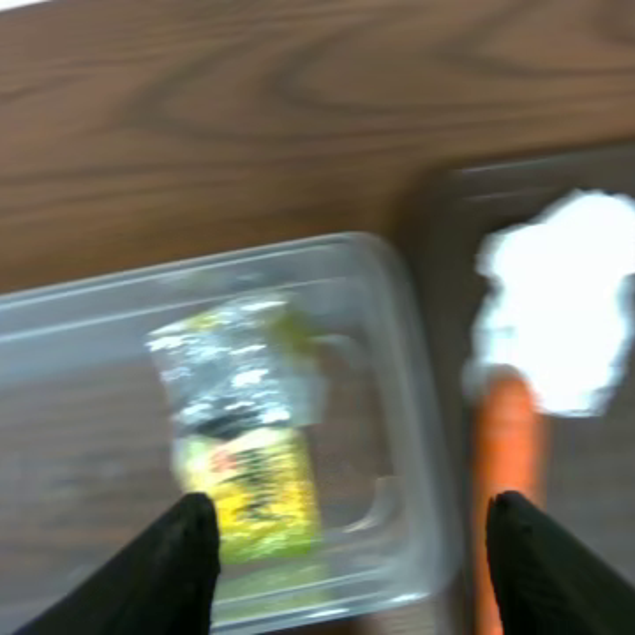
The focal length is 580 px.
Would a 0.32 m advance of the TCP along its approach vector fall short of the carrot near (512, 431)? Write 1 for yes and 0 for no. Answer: 0
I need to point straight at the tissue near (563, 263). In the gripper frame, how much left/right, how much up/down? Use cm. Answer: Shift 10.4 cm right and 2.8 cm down.
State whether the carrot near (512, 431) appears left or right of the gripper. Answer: Hmm, right.
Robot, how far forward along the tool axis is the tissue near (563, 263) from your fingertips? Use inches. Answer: 7.7 in more.
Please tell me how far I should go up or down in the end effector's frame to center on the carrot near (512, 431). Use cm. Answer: You'd move 8.9 cm down.
